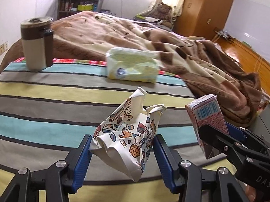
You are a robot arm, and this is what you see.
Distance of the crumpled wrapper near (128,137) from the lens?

Approximately 10.0 cm

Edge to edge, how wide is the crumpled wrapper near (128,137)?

Approximately 4.3 cm

